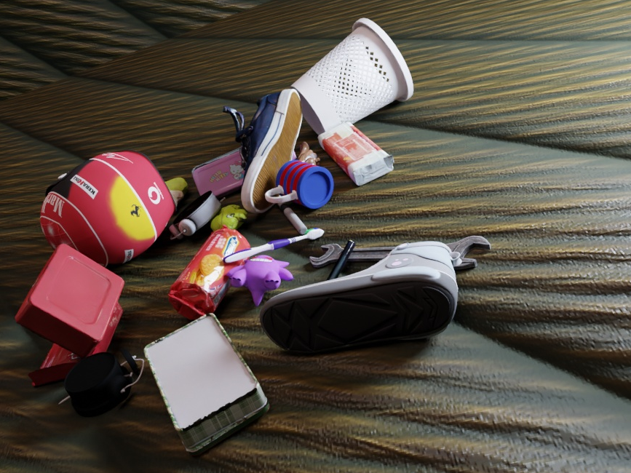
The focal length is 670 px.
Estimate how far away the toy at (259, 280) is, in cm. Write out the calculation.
Endpoints: (226, 274), (293, 278)
Actual span ≈ 10.2 cm
Apparent span = √((293 − 226)² + (278 − 274)²) = 67 px
Depth = focal length × actual span ÷ apparent span = 670 × 10.2 ÷ 67 = 102.0 cm
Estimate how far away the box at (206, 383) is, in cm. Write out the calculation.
Endpoints: (177, 329), (232, 433)
Actual span ≈ 15.3 cm
Apparent span = √((232 − 177)² + (433 − 329)²) = 118 px
Depth = focal length × actual span ÷ apparent span = 670 × 15.3 ÷ 118 = 86.9 cm
